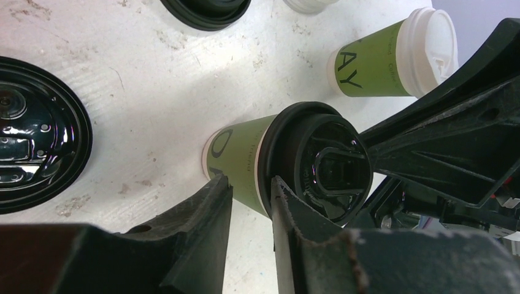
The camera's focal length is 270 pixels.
In Hebrew reading order, which of the cup or the black lid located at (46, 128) would be read last?
The black lid.
If the picture were mirrored vertically, on which side of the black lid would the cup show up, left or right?
Right.
